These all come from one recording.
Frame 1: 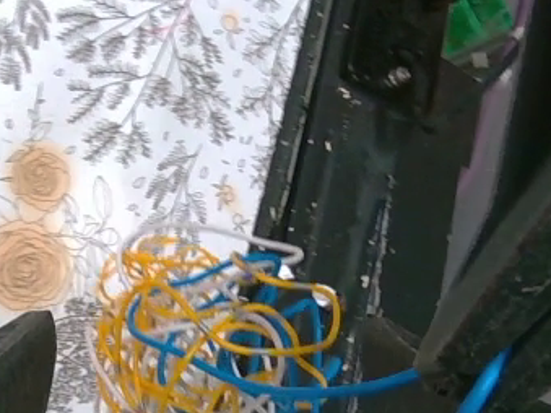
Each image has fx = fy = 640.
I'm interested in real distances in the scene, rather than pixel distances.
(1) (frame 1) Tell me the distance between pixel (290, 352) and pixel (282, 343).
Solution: 7 mm
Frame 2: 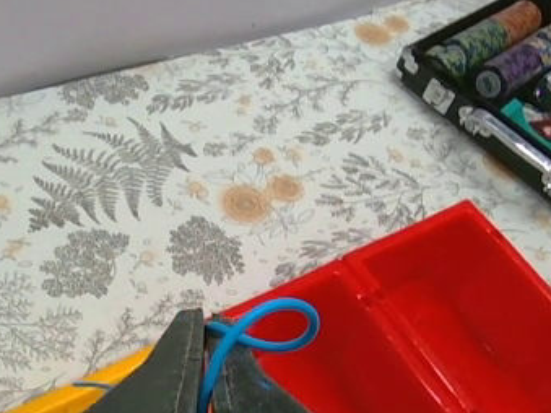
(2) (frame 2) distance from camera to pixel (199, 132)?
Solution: 564 mm
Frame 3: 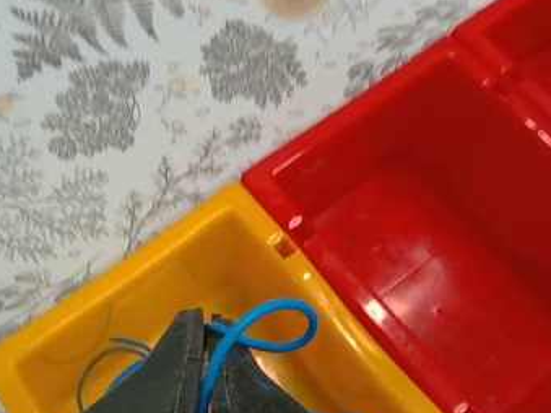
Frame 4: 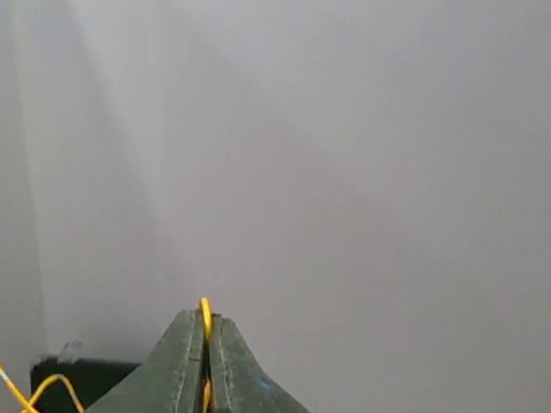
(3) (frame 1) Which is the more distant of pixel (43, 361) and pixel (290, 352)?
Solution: Pixel (290, 352)
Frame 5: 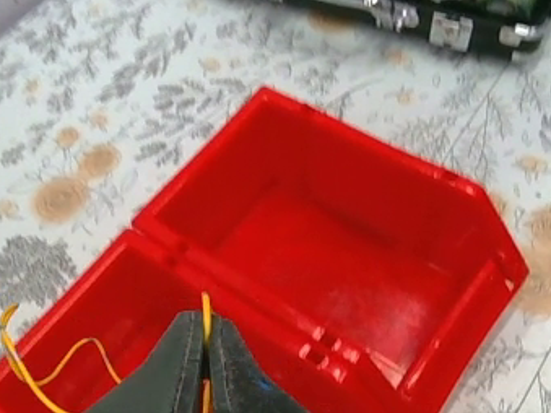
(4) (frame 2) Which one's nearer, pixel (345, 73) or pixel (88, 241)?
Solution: Pixel (88, 241)
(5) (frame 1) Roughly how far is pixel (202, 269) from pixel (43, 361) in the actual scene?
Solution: 191 mm
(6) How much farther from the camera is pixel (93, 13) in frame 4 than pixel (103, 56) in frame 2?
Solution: 262 mm
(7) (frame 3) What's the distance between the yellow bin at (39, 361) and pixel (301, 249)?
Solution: 106 mm
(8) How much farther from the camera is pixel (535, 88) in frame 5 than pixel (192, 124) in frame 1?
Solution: 141 mm
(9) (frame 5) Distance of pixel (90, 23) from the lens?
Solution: 551 mm
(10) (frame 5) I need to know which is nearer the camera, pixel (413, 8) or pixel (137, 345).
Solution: Pixel (137, 345)
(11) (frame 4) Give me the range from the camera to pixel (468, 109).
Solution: 716 mm
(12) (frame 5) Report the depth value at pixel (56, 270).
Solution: 412 mm
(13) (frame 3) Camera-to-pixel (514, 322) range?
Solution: 322 mm
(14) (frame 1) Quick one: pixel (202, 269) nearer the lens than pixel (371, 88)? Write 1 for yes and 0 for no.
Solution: 1
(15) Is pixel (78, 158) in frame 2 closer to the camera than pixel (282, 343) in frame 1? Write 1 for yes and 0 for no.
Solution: 0
